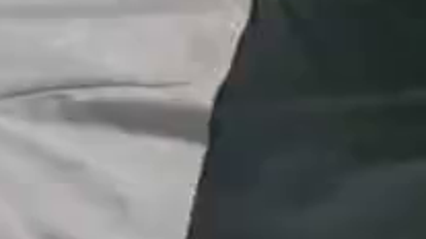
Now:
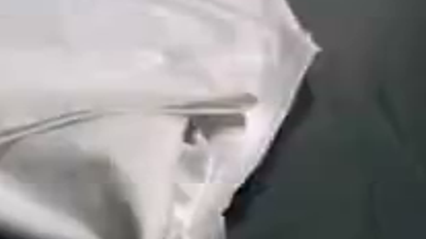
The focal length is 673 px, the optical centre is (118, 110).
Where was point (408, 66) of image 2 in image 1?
out of view
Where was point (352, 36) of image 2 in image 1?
out of view
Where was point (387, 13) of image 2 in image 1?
out of view
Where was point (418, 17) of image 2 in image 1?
out of view
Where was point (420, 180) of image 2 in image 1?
out of view
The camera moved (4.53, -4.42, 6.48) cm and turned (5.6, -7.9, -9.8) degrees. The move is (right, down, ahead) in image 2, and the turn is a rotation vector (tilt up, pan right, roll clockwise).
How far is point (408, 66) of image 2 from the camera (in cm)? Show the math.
In image 1: out of view, so can't triangulate
Depth ~ 37.2 cm
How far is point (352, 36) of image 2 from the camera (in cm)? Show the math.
In image 1: out of view, so can't triangulate
Depth ~ 39.9 cm
